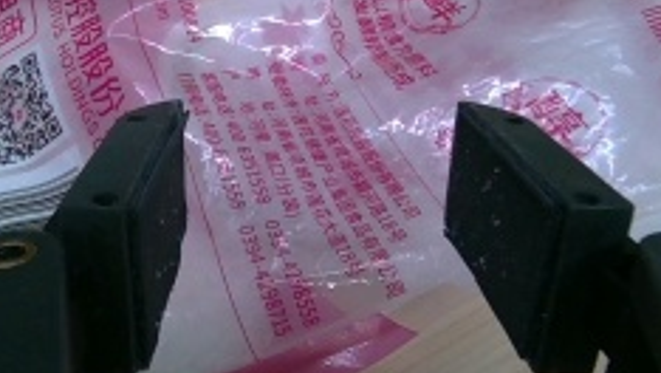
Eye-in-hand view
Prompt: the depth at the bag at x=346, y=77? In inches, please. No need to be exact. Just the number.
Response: 5

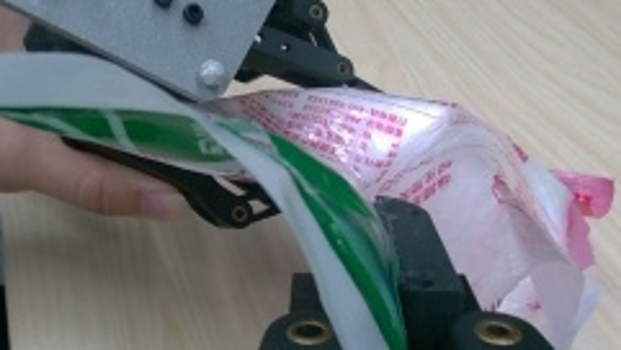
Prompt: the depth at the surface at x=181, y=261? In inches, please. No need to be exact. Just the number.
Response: 11

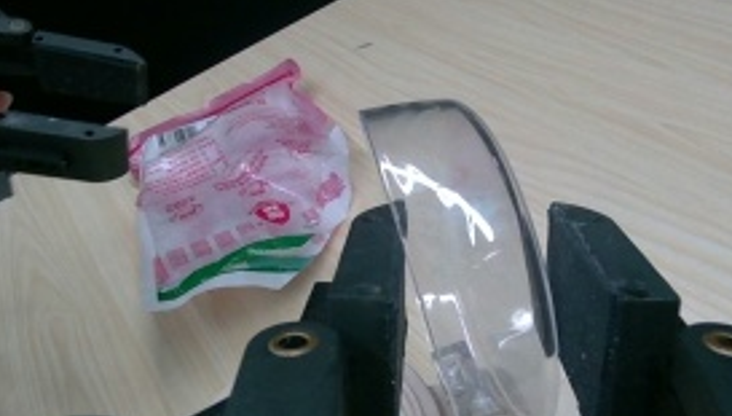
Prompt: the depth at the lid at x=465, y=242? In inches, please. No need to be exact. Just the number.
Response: 4

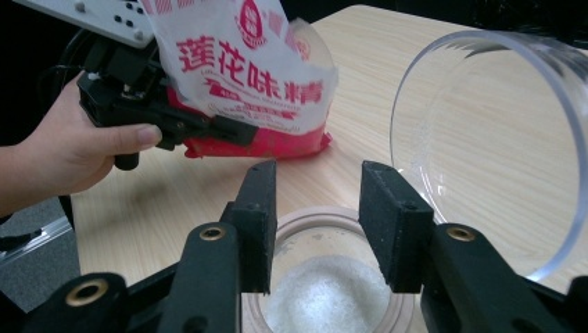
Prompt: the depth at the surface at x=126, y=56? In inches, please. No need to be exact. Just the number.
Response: 8

